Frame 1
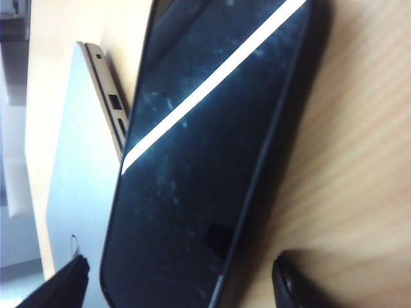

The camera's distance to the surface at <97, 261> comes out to 220 millimetres.
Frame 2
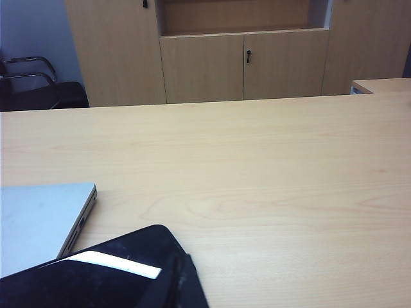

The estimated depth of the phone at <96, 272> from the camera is 254 millimetres.
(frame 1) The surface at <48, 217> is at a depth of 397 millimetres.
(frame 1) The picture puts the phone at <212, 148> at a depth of 101 millimetres.
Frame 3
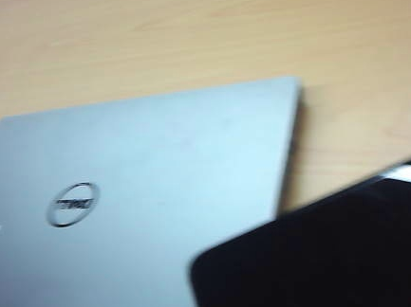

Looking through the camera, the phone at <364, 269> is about 208 millimetres away.
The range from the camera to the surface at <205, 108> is 349 millimetres.
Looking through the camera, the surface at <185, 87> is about 419 millimetres away.
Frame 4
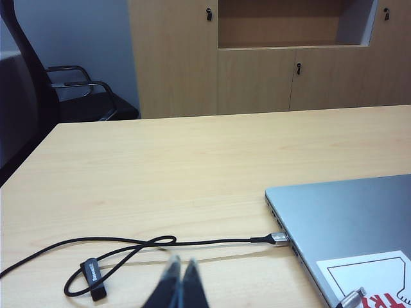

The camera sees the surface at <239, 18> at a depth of 2133 millimetres.
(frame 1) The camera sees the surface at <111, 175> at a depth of 179 millimetres.
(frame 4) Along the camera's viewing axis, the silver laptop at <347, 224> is 328 millimetres out.
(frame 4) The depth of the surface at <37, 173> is 481 millimetres.
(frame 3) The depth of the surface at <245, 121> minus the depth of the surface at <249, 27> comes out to -126 millimetres.
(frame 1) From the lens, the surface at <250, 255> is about 115 millimetres away.
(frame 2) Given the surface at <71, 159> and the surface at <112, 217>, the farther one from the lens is the surface at <71, 159>.
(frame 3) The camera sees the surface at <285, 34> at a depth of 412 millimetres.
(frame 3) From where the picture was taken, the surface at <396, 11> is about 368 millimetres away.
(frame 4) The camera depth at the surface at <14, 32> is 1466 millimetres.
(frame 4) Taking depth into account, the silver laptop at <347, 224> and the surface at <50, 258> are 328 millimetres apart.
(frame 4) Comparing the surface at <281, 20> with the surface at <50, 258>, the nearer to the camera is the surface at <50, 258>.
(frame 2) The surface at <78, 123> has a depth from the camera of 632 millimetres.
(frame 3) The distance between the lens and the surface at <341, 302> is 200 millimetres.
